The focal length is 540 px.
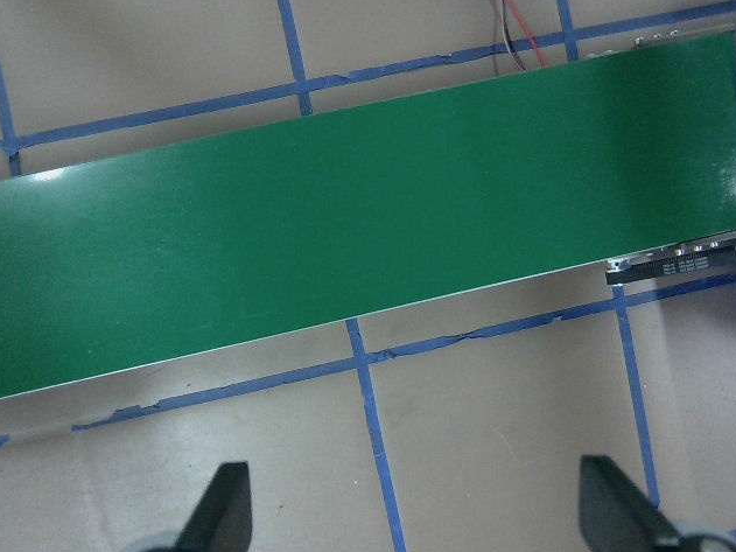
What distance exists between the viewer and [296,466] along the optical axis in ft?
1.56

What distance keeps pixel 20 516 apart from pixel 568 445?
0.48 metres

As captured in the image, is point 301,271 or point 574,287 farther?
point 574,287

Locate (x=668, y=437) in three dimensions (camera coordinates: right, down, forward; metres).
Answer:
(0.278, 0.149, 0.499)

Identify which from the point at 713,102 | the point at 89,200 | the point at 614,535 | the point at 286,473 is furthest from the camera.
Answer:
the point at 286,473

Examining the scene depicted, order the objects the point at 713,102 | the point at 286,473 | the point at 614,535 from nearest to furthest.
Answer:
the point at 614,535 < the point at 713,102 < the point at 286,473

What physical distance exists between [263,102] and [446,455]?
13.64 inches

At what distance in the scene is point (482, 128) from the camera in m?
0.40

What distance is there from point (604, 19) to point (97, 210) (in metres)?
0.45

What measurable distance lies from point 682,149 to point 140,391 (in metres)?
0.48

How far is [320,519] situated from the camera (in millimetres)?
481

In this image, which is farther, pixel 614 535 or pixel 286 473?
pixel 286 473

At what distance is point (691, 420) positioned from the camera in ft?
1.64

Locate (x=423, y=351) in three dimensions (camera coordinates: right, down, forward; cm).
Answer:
(4.9, 6.7, 47.9)

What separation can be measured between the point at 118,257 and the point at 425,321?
0.25 m

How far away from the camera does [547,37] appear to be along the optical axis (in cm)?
47.0

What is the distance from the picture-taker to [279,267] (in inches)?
15.52

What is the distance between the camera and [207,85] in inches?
17.83

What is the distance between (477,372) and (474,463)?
0.08 meters

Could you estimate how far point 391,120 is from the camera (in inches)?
15.55

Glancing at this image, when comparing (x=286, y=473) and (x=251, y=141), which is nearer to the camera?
(x=251, y=141)

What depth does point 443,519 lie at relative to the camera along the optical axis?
0.49m

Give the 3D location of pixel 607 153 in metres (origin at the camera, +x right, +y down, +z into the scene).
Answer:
(0.180, -0.092, 0.406)
